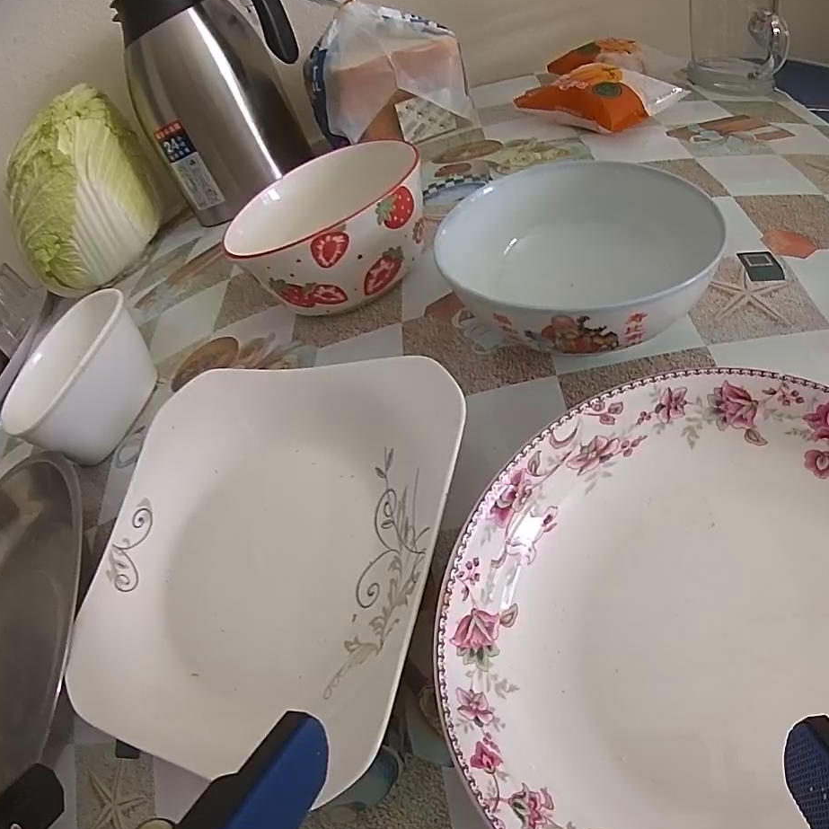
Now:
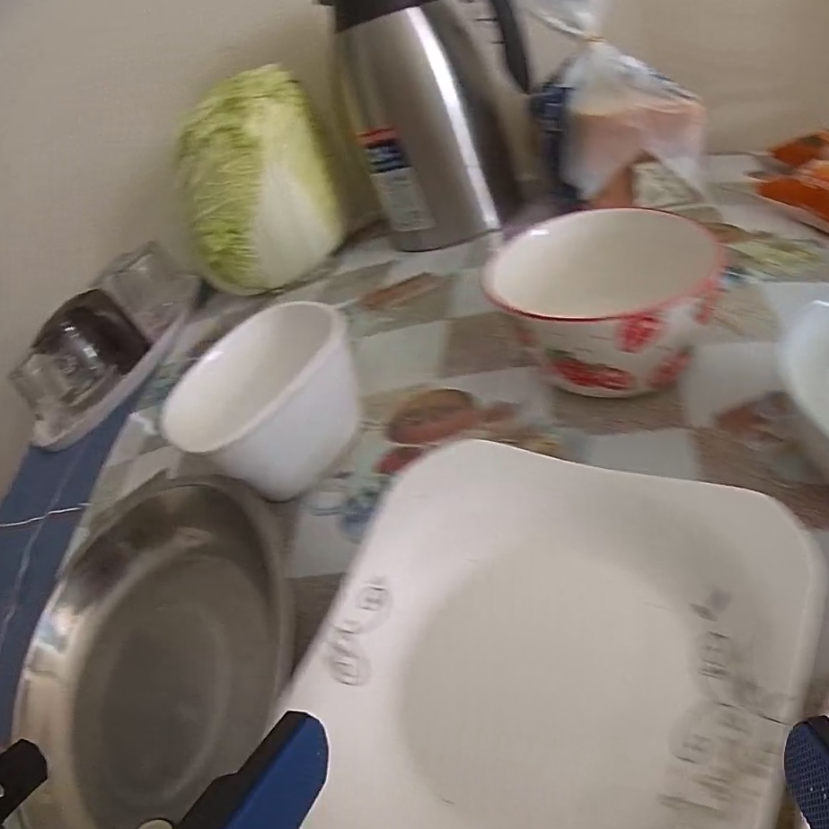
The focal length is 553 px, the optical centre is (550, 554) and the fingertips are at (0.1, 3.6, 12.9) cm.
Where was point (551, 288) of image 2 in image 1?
[268, 230]
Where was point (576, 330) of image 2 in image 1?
[281, 258]
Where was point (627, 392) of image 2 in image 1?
[345, 303]
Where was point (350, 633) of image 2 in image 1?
[125, 549]
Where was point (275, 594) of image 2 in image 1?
[78, 534]
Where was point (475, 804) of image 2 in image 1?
[214, 673]
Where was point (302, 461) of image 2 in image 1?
[104, 424]
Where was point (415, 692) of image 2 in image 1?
[173, 588]
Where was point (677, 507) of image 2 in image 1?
[356, 386]
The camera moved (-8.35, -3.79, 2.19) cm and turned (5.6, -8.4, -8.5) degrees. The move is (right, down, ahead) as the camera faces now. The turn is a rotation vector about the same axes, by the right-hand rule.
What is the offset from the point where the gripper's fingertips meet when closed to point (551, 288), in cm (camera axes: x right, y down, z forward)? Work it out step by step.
Same point in image 1: (268, 230)
Lens distortion: too large to triangulate
Depth ≈ 27.4 cm
Right of the camera ≈ 0.0 cm
Down from the camera ≈ -14.4 cm
From the fingertips = (right, down, depth) − fingertips = (0.0, -14.4, 27.4) − (0.1, 3.6, 12.9) = (-0.1, -18.0, 14.5) cm
Between the fingers? no
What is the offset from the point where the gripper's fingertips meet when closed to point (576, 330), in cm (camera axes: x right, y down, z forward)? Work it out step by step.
Same point in image 1: (281, 258)
Lens distortion: too large to triangulate
Depth ≈ 20.9 cm
Right of the camera ≈ 1.0 cm
Down from the camera ≈ -9.0 cm
From the fingertips = (right, down, depth) − fingertips = (1.0, -9.0, 20.9) − (0.1, 3.6, 12.9) = (0.9, -12.6, 8.0) cm
Between the fingers? no
